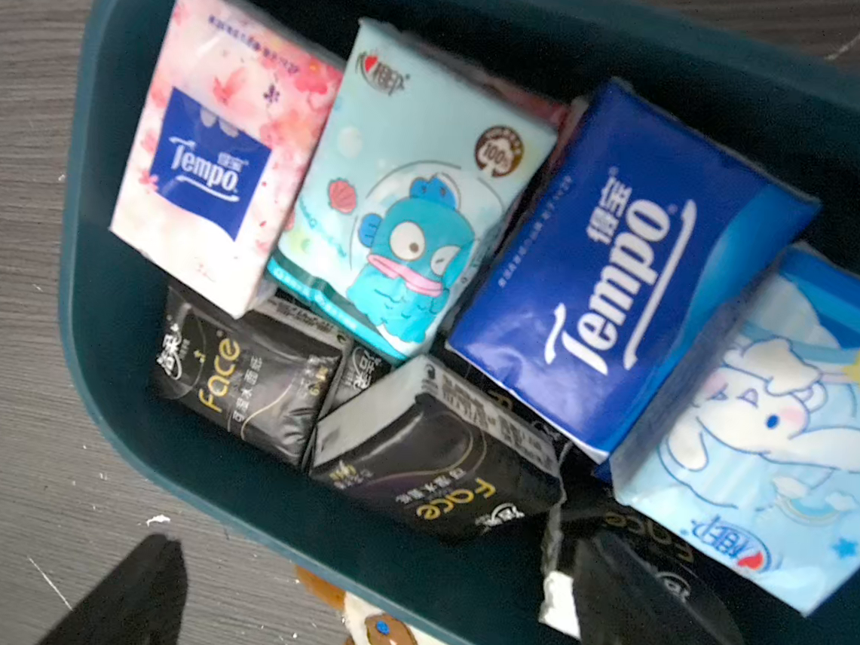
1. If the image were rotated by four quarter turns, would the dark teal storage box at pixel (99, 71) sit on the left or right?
Left.
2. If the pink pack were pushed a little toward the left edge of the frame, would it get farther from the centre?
Yes.
